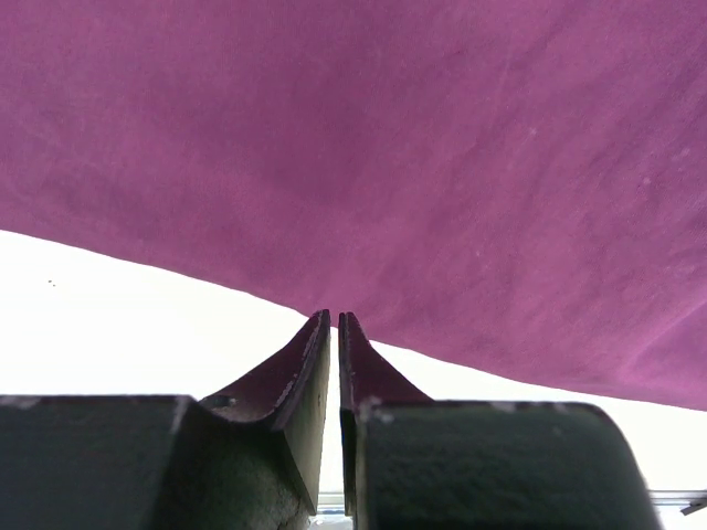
the spot at x=82, y=221 depth estimate - 7.1 inches
the cloth located at x=419, y=165 distance from viewpoint - 7.4 inches
depth reading for the spot at x=93, y=287 - 8.1 inches
